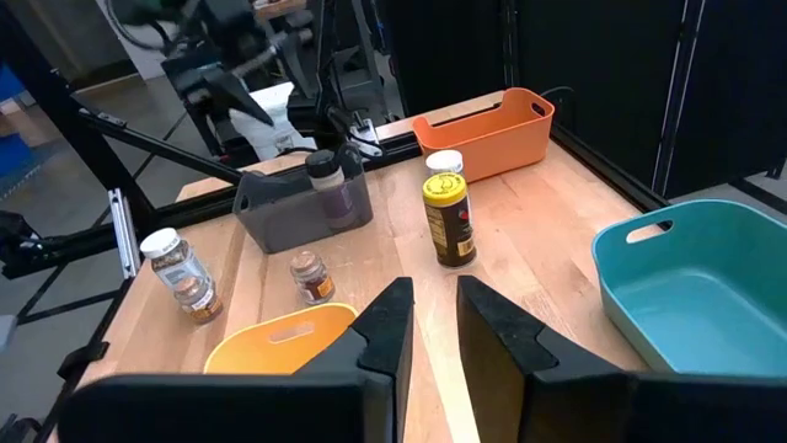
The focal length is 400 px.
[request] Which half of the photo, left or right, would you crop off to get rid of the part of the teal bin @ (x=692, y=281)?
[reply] right
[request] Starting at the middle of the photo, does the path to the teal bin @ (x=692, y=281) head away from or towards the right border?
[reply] towards
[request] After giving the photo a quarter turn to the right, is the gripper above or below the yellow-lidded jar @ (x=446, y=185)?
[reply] above
